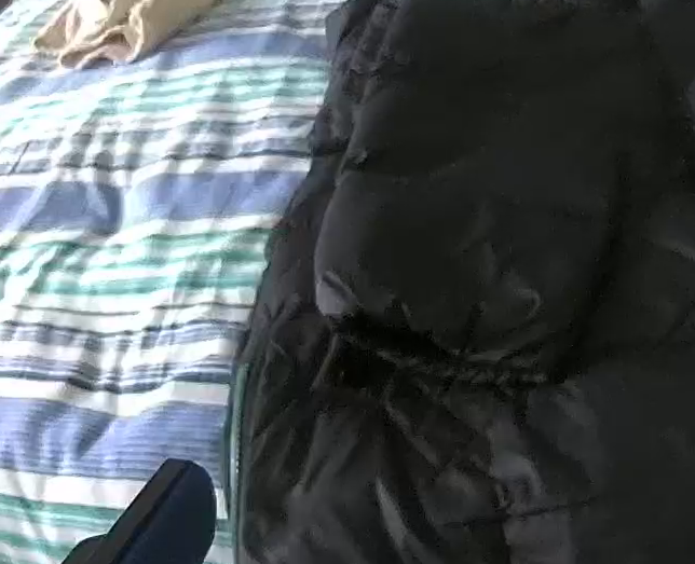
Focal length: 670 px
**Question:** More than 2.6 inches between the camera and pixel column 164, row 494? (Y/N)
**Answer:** Y

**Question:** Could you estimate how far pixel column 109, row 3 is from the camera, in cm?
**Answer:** About 65.1 centimeters

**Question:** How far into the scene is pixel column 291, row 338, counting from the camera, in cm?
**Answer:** About 31.0 centimeters

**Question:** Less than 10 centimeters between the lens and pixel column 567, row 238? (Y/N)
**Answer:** N

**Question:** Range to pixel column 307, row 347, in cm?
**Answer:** About 30.7 centimeters

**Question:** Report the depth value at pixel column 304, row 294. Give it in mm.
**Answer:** About 333 millimeters

